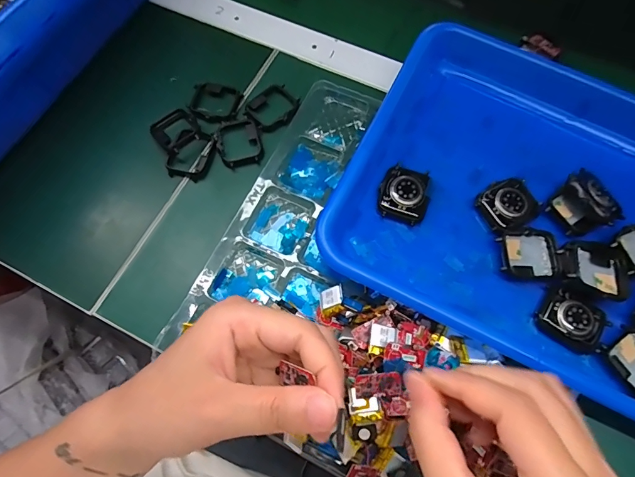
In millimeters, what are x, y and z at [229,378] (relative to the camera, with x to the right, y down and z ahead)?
(-40, 63, 179)

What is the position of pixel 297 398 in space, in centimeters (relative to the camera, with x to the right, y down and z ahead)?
(-0.8, 6.6, 16.4)

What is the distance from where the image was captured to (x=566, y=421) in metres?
0.168

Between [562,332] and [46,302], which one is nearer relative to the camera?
[562,332]

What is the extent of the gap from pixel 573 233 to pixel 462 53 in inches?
6.95

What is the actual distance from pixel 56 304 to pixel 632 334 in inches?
34.53

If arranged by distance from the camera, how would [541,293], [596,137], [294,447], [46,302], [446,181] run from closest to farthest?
[294,447], [541,293], [446,181], [596,137], [46,302]

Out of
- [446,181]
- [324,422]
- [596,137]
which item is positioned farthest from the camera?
[596,137]

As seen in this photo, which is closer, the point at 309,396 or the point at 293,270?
the point at 309,396

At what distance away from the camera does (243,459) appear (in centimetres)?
39.0

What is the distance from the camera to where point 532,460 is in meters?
0.151

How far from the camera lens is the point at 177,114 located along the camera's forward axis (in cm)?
35.3

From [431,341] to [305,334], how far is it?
123 mm

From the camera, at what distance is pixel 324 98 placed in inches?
14.13

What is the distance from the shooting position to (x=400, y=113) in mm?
326

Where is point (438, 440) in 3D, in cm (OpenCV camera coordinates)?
(5.4, 9.0, 17.6)

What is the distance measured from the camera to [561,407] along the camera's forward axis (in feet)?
0.567

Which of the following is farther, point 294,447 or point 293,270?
point 293,270

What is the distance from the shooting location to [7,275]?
3.875 ft

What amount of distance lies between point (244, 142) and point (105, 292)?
167mm

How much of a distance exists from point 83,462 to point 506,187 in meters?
0.321

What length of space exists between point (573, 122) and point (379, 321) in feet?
0.820

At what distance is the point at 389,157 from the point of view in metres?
0.309
